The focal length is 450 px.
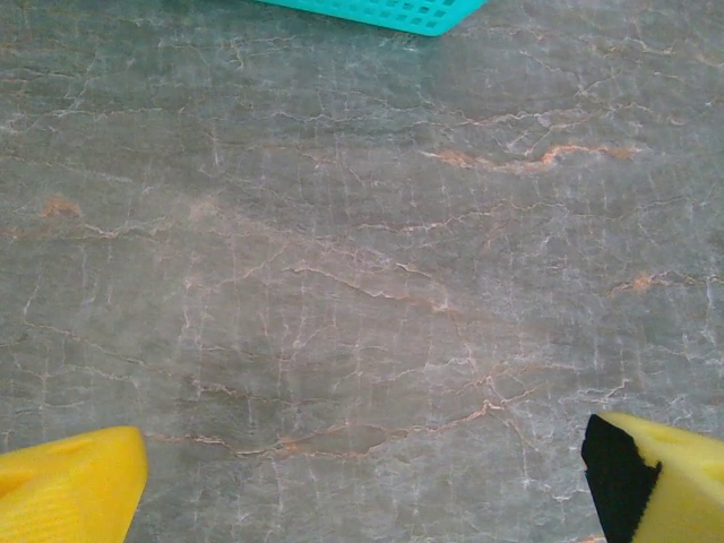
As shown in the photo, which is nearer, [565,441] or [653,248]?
[565,441]

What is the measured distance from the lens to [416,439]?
0.861 ft

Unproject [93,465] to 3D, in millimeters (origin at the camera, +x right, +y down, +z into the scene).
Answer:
(-45, 33, 76)

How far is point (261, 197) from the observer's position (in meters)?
0.266

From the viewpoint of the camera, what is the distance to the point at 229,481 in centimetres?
23.5

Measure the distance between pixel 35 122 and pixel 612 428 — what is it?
29.9cm

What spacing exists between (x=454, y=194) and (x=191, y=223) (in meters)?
0.167

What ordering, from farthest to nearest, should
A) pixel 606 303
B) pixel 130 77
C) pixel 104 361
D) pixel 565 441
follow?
pixel 606 303 → pixel 565 441 → pixel 130 77 → pixel 104 361

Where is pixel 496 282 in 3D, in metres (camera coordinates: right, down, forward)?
(0.092, 0.006, 0.292)

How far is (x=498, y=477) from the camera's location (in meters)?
0.270

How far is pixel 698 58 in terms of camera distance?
37.3cm

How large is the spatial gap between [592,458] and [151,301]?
221 millimetres

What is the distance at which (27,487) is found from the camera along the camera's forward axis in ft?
0.218

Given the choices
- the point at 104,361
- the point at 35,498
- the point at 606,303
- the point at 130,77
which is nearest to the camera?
the point at 35,498

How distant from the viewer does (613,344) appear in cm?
30.5

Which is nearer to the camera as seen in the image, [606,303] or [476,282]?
[476,282]

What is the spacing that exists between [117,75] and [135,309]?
0.454ft

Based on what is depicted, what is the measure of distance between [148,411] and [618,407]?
0.294 metres

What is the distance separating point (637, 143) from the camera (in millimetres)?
341

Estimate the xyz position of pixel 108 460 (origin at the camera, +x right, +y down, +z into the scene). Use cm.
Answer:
(-4.5, 3.4, 8.1)

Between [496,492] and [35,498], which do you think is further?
[496,492]

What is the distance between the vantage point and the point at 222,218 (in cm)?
25.8
